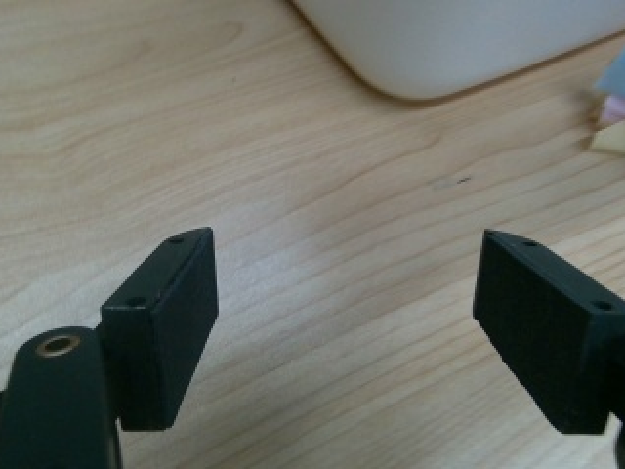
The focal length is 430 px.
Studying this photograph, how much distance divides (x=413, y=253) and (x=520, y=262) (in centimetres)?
6.4

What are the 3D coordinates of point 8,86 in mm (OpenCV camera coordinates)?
(-118, -57, 162)

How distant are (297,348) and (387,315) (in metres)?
0.031

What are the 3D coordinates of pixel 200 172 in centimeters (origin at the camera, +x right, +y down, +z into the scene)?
(-4.1, -2.2, 15.4)

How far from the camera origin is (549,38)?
0.189 meters

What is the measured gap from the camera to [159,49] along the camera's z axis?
0.594 feet

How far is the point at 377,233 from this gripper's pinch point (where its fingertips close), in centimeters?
4.1

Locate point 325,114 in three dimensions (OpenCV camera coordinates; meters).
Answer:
(0.005, -0.050, 0.175)

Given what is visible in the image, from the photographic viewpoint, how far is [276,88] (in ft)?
0.585

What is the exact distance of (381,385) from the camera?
12.7cm

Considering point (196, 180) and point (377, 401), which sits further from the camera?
point (196, 180)

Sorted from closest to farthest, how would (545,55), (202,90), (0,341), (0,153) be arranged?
1. (0,341)
2. (0,153)
3. (202,90)
4. (545,55)

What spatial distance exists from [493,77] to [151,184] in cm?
15.1

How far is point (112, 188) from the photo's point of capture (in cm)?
14.7

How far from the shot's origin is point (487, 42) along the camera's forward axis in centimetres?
16.8

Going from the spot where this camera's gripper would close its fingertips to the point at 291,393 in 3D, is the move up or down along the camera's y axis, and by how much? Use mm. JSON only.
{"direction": "down", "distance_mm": 39}

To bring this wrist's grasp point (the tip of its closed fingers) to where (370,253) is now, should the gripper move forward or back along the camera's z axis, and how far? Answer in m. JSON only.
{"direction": "forward", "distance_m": 0.034}

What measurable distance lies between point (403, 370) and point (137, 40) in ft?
0.561

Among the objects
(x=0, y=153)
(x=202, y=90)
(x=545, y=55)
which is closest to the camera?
(x=0, y=153)

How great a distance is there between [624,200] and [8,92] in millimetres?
246

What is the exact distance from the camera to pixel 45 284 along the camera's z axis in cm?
12.8

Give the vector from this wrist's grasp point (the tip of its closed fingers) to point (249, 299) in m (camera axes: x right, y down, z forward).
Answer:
(-0.028, 0.013, 0.021)

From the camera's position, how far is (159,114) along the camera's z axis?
165 mm

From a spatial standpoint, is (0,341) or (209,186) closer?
(0,341)

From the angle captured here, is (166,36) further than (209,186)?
Yes

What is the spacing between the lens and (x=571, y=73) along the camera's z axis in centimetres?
20.7

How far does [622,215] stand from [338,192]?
0.369 feet
